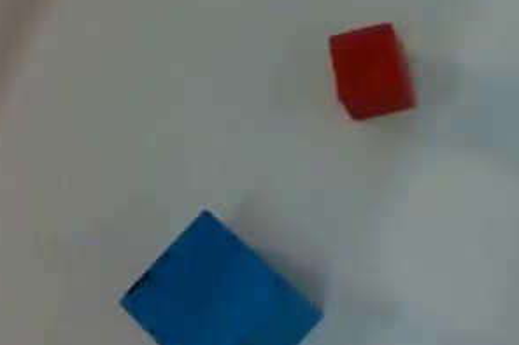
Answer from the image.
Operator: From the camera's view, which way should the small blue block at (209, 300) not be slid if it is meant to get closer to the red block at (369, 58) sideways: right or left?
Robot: left
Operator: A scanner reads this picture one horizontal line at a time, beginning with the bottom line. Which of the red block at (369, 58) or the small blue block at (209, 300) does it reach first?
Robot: the small blue block
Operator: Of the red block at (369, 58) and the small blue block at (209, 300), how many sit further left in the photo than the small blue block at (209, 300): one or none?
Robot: none
